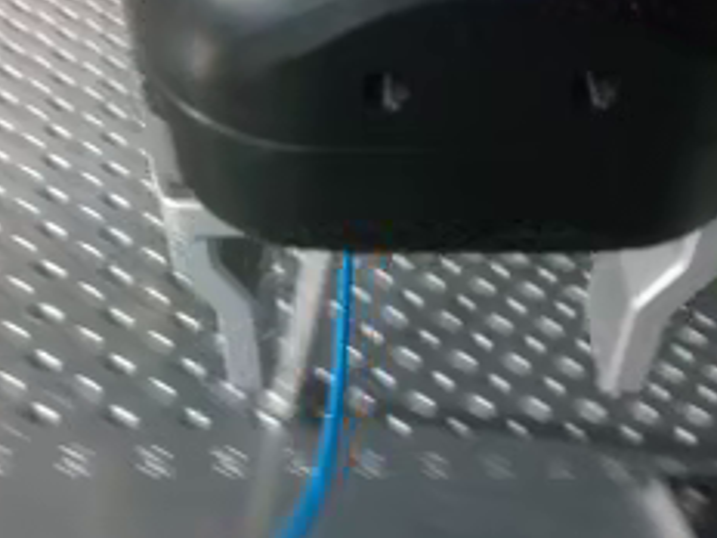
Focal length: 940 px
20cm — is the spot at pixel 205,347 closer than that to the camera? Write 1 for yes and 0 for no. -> 0
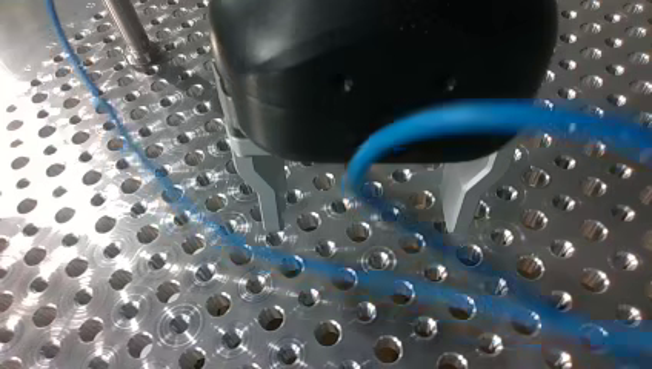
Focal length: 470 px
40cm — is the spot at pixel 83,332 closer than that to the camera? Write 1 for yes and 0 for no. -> 1
